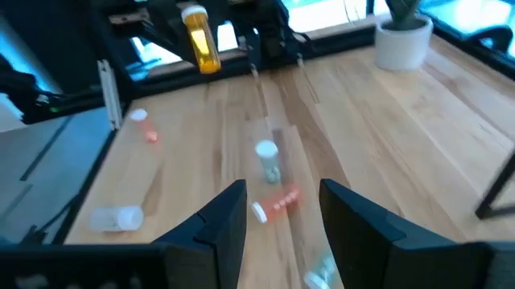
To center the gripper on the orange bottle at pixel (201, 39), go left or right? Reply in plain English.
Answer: To bring the tool in line with the orange bottle at pixel (201, 39), nudge it left.
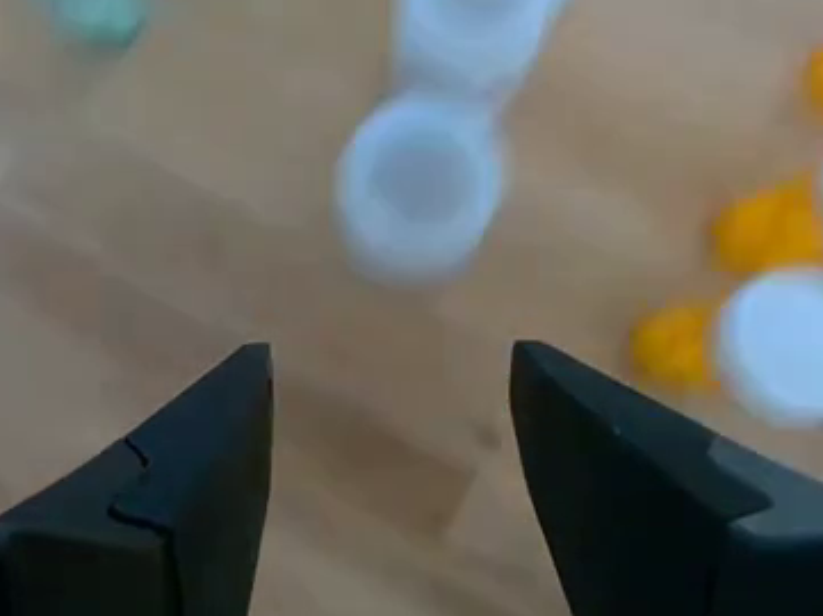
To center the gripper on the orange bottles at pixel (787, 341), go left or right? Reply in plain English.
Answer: To bring the tool in line with the orange bottles at pixel (787, 341), nudge it right.
